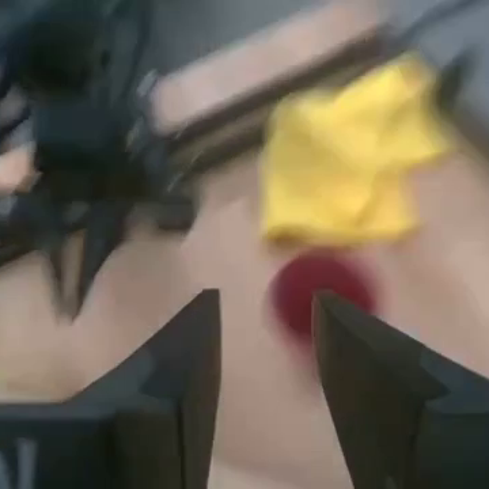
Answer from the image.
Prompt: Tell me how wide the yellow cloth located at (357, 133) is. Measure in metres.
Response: 0.199 m.

